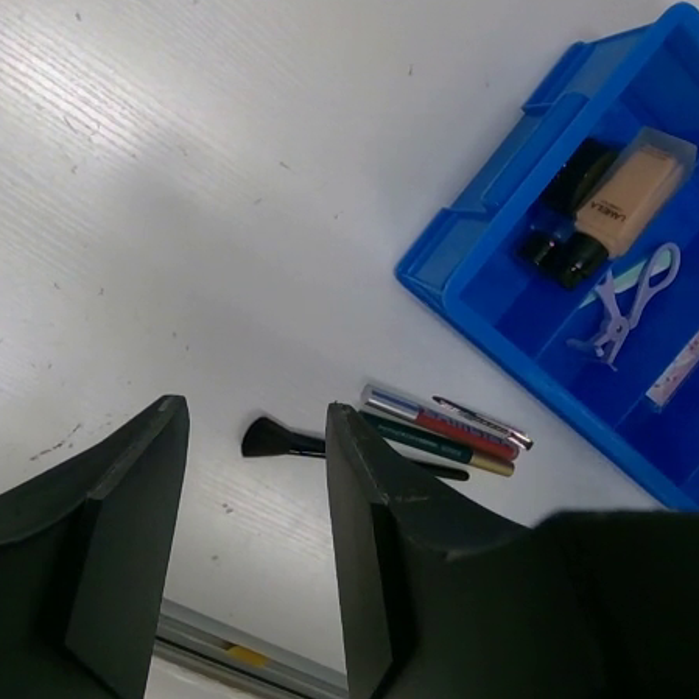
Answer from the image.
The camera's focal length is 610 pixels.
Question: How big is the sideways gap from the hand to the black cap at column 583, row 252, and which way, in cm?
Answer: Roughly 18.2 cm right.

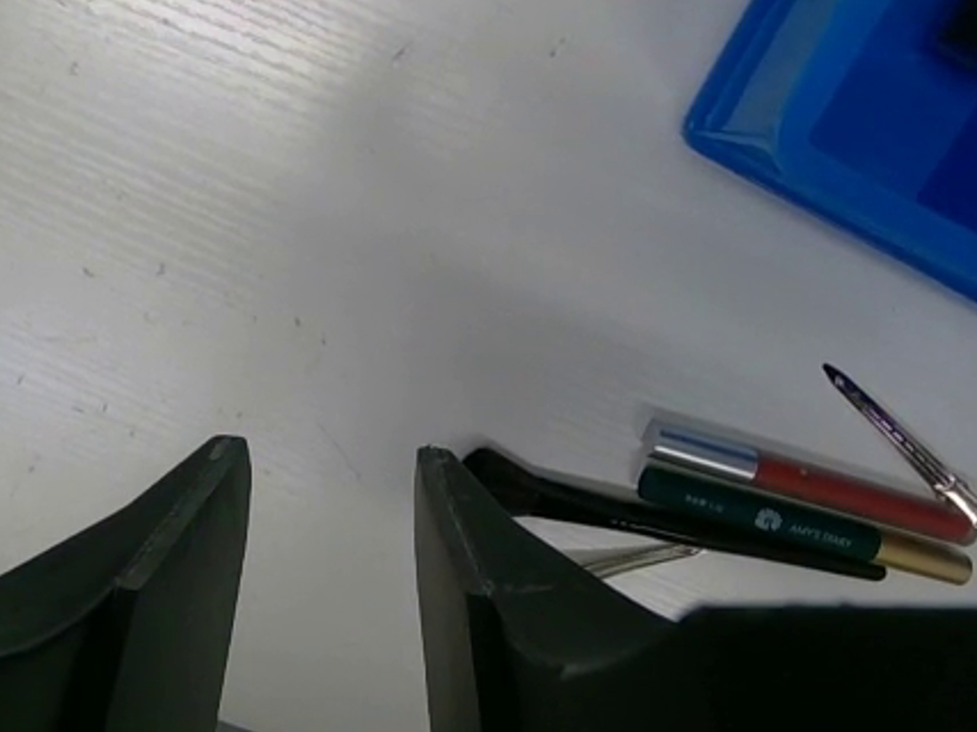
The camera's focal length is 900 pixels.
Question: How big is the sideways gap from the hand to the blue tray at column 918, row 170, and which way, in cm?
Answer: Roughly 19.4 cm right.

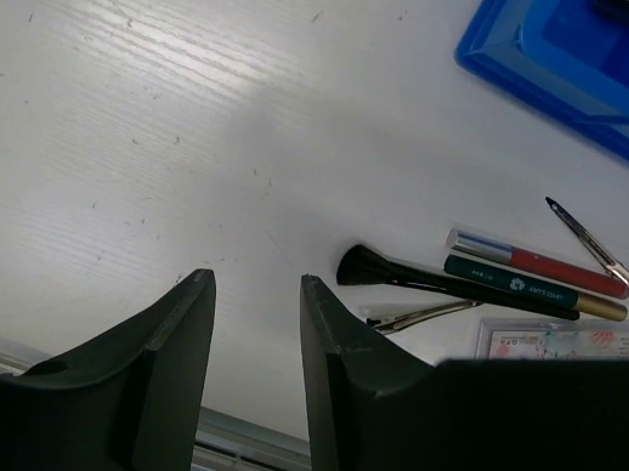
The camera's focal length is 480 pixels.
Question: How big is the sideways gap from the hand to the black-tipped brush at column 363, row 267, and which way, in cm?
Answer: Roughly 6.4 cm right.

